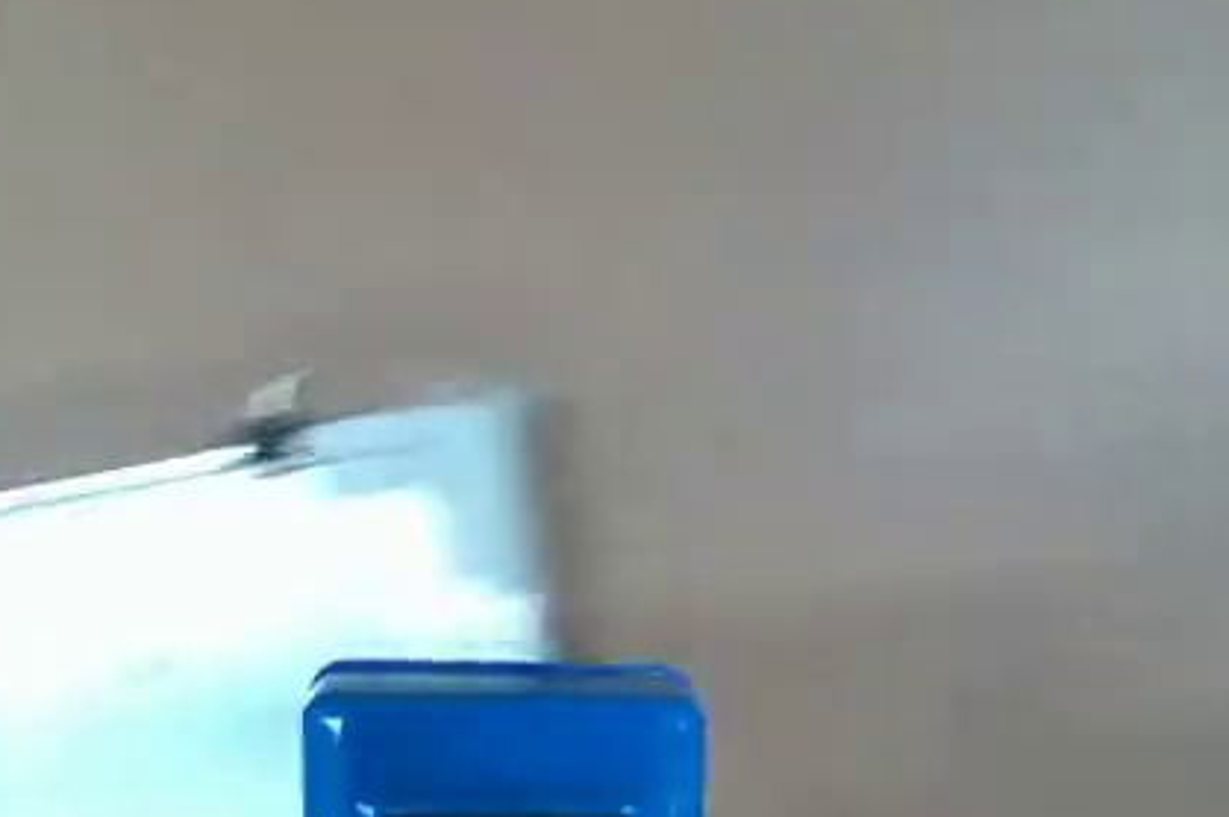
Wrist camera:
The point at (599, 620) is 0cm above the table.
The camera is 27cm above the table.
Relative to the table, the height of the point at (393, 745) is 14cm.
